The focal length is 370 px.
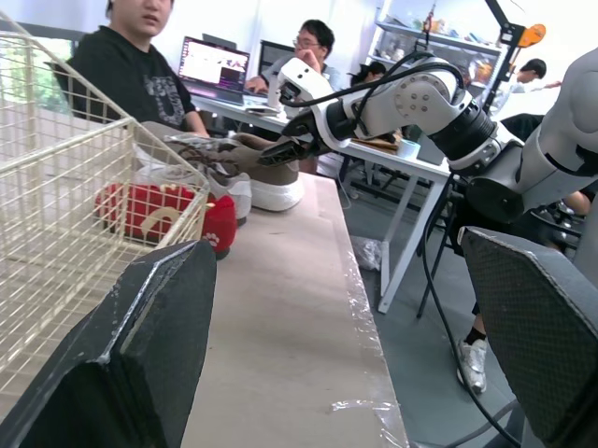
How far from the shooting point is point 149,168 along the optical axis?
1.488ft

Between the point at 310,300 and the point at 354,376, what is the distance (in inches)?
3.82

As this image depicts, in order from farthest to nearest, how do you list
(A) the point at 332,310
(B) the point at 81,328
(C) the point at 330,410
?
(A) the point at 332,310 > (C) the point at 330,410 > (B) the point at 81,328

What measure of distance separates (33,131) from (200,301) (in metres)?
0.310

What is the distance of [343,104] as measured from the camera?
1.333ft

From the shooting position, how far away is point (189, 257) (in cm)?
7.9

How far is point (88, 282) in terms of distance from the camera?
0.312 meters

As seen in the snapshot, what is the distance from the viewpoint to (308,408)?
26.1cm

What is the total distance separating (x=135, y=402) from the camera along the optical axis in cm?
5.9

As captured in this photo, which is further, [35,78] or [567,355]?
[35,78]

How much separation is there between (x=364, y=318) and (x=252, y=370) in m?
0.139

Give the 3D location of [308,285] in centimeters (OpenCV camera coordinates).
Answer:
(1.0, 6.5, 40.3)

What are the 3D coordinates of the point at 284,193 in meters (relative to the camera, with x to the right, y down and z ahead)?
(-0.022, -0.046, 0.554)

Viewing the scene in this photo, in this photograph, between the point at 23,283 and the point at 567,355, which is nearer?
the point at 567,355

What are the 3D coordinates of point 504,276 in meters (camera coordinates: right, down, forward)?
(0.044, 0.011, 0.080)

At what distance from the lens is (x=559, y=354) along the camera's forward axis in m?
0.064

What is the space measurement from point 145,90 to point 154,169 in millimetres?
852

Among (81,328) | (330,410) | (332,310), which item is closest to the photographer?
(81,328)

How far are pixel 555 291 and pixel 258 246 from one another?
15.48 inches

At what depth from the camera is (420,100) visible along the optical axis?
14.06 inches

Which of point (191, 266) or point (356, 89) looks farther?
point (356, 89)

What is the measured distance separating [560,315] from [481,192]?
0.348 meters

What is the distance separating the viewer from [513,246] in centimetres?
7.9
